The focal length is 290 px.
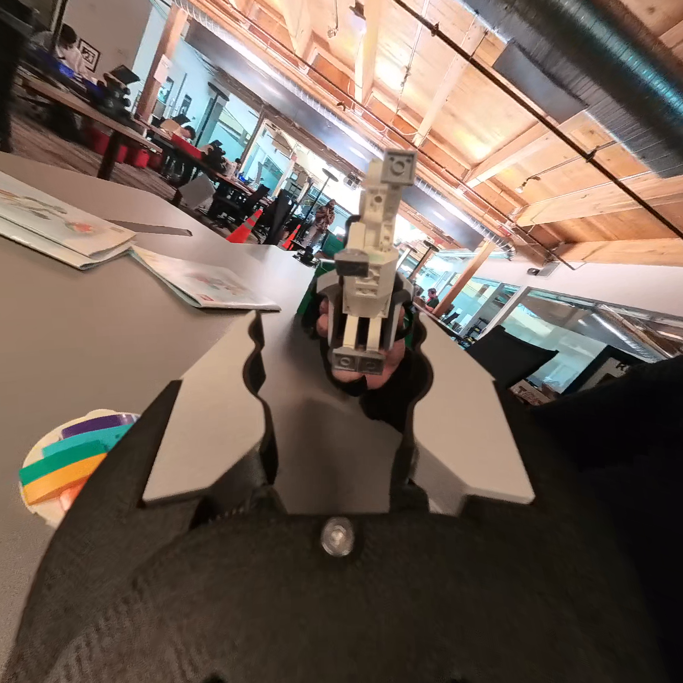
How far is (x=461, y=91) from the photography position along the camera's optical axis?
11.940ft

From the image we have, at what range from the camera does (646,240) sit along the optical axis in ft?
12.799

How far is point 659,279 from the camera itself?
3.532 m

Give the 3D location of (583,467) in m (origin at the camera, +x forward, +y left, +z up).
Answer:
(0.290, -0.245, -0.127)

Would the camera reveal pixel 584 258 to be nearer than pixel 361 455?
No

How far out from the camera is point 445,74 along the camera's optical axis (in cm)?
334.1

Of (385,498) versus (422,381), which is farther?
(385,498)

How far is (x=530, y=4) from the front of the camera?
5.442ft

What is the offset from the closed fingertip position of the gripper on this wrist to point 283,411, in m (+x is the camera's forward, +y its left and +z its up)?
(0.099, 0.051, -0.076)

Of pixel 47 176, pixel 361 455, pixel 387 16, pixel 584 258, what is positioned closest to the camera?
pixel 361 455

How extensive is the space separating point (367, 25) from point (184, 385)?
491.5cm

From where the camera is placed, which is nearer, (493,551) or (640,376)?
(493,551)

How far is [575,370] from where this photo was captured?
4.273m

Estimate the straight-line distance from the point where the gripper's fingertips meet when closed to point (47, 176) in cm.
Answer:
49.7

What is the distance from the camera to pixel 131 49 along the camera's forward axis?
15.694 ft

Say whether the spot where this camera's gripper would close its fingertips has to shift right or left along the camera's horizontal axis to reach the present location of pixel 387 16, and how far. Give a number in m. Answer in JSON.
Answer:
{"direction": "right", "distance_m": 0.535}

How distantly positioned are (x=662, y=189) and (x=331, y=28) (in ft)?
14.910

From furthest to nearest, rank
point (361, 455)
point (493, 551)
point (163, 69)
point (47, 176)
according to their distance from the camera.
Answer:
point (163, 69) → point (47, 176) → point (361, 455) → point (493, 551)

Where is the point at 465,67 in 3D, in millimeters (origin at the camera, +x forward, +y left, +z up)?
(3091, -1333, 2953)

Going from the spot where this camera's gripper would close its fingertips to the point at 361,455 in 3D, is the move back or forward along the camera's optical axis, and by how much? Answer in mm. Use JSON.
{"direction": "forward", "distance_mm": 112}

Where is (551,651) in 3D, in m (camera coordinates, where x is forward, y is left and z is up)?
(0.039, -0.029, -0.042)

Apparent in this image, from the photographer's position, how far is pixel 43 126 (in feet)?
12.465

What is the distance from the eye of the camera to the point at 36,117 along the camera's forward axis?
3.882m

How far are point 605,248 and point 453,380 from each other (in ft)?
19.949

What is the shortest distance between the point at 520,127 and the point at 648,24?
158.8cm

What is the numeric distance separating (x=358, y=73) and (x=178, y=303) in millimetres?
5394

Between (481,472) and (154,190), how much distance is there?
5.469 m
